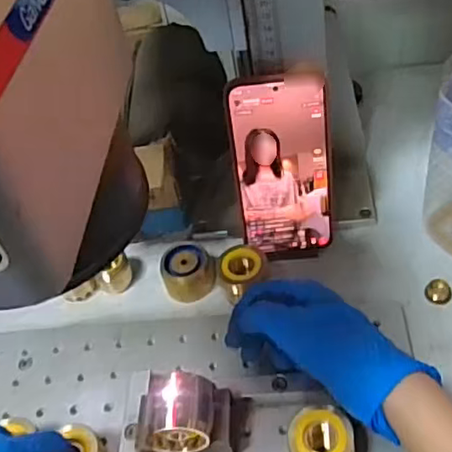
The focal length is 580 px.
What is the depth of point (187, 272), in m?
0.469
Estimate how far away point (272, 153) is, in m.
0.461
